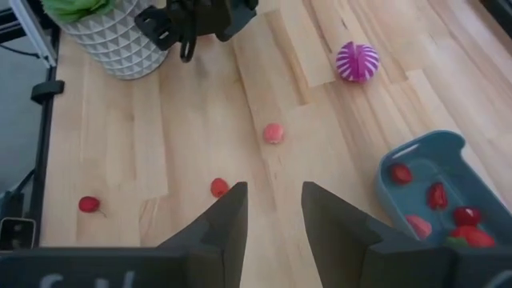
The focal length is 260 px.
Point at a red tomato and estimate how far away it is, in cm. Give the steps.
Pixel: (398, 169)
Endpoints: (390, 174), (411, 174)
Size in pixels = 411 - 390 = 21 px
Physical size: about 2.4 cm
Depth = focal length * physical size / size in pixels = 260 * 2.4 / 21 = 29.7 cm
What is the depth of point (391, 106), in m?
0.360
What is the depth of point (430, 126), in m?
0.342
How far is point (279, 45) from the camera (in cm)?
43.0
